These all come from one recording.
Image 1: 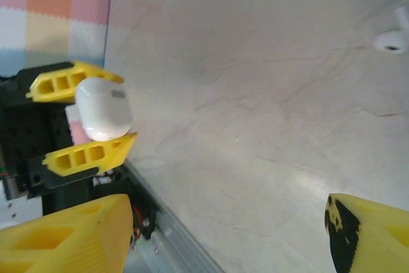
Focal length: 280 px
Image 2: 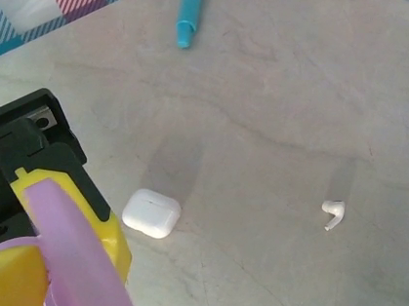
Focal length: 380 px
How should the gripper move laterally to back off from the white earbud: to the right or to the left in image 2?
Left.
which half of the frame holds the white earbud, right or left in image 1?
Right.
